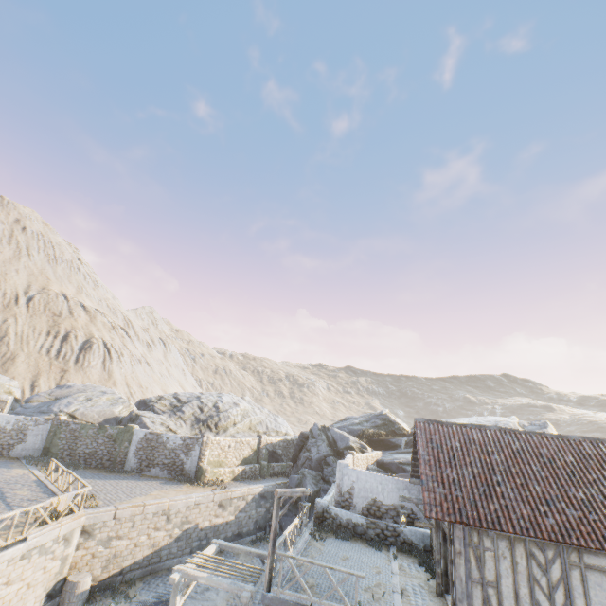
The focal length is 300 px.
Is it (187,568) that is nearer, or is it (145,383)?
(187,568)

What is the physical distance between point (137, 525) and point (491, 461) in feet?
57.7

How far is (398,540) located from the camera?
1484 cm

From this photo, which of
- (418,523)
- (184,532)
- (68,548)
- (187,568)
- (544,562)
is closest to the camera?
(544,562)

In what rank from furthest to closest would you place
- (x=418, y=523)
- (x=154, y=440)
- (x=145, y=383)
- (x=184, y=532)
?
(x=145, y=383), (x=154, y=440), (x=184, y=532), (x=418, y=523)

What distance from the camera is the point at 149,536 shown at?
648 inches

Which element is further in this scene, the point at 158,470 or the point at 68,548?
the point at 158,470

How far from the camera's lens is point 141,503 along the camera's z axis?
16453 mm

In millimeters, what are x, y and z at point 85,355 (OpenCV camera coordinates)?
(-36644, 8862, 51094)

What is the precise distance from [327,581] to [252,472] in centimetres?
1560

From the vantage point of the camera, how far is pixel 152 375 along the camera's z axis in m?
65.0

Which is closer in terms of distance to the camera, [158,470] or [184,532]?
[184,532]

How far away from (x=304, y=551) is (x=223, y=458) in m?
12.9

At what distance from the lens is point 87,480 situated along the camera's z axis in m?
19.7

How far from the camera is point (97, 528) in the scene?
1474 cm

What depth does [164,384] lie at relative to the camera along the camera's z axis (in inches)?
2594

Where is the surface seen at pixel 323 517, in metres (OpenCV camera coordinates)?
(1.11, 11.65, 16.45)

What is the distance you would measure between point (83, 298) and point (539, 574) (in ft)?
283

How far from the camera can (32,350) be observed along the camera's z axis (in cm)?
4666

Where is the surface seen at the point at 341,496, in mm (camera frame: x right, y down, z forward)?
(2140, 10804, 16906)

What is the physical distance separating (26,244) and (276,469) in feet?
259

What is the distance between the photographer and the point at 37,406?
27453 millimetres

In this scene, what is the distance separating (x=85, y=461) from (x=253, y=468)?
12789 millimetres
